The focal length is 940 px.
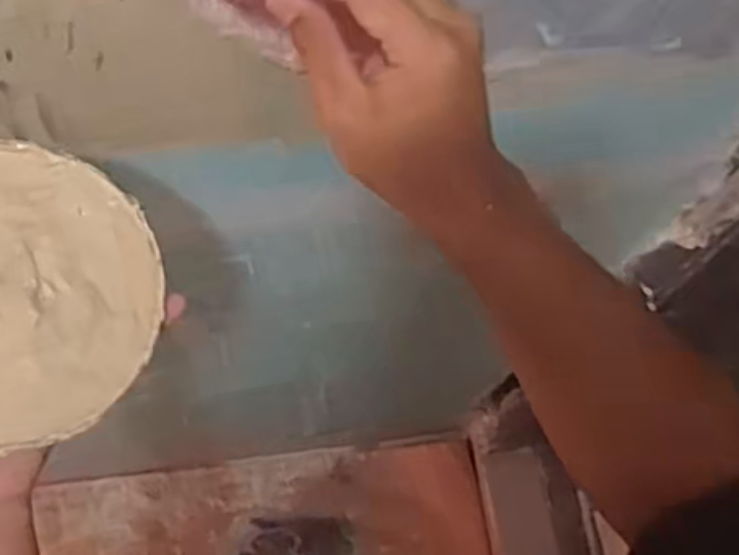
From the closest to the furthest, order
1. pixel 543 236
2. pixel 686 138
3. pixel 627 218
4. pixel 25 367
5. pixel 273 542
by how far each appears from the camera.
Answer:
1. pixel 25 367
2. pixel 543 236
3. pixel 686 138
4. pixel 627 218
5. pixel 273 542

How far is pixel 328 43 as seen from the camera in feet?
1.363

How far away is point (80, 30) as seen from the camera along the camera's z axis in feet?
1.572

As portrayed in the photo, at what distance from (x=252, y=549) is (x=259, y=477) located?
108 mm

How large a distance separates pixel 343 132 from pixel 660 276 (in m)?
0.532

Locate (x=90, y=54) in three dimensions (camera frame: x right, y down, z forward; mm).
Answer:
(-152, -122, 498)

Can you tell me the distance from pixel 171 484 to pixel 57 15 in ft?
3.671

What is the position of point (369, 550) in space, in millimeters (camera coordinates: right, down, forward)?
(-2, 422, 1480)

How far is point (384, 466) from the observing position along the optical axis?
59.40 inches

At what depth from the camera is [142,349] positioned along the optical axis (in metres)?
0.424

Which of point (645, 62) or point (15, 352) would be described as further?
point (645, 62)

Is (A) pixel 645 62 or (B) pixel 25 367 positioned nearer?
(B) pixel 25 367

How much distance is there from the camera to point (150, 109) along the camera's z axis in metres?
0.627

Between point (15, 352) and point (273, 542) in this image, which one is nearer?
point (15, 352)

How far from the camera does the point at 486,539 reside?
1494 millimetres

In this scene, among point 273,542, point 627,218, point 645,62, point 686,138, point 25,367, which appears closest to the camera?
point 25,367

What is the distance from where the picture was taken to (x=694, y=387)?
48.9 cm

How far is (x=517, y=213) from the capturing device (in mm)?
444

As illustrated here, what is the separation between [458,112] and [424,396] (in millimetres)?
1129

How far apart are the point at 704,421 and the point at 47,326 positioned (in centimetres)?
32.1

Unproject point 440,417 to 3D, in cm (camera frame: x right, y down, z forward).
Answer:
(11.1, 22.1, 151.4)

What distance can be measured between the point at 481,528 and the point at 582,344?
42.47 inches

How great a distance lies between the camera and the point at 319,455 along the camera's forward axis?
1508mm
